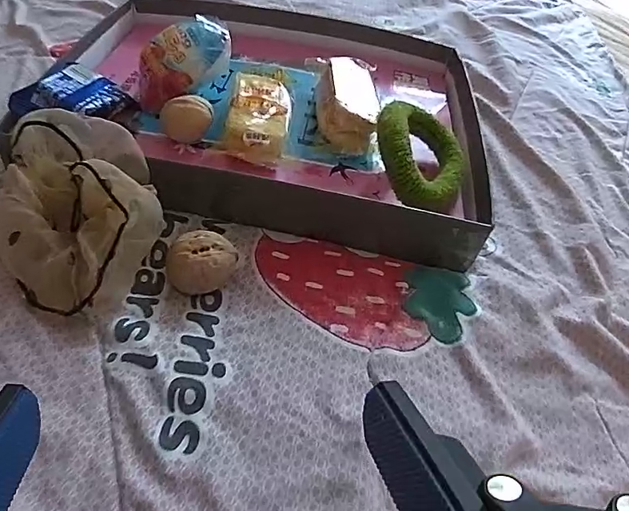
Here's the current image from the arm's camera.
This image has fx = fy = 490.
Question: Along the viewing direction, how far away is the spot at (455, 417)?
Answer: 20.4 centimetres.

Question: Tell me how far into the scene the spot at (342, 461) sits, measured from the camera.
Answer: 18.1 centimetres.

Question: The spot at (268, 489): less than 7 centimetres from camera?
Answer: No.

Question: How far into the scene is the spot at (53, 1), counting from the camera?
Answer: 43.6 centimetres.

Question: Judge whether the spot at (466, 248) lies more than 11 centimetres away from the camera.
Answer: Yes.

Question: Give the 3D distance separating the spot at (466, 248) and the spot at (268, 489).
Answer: 16.4 centimetres.

